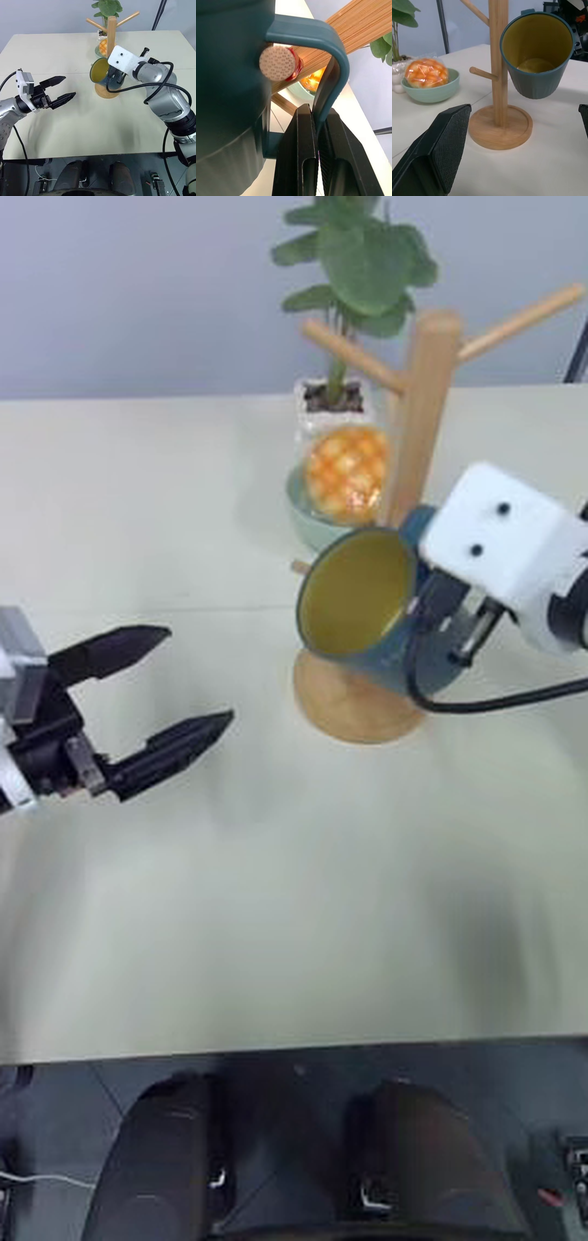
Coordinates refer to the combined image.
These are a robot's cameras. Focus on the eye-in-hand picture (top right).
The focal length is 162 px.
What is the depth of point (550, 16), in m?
0.183
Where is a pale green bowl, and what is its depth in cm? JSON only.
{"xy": [431, 87], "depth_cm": 36.3}
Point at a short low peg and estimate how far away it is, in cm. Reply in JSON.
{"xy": [480, 72], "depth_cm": 24.6}
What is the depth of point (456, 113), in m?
0.079
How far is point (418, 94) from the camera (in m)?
0.373
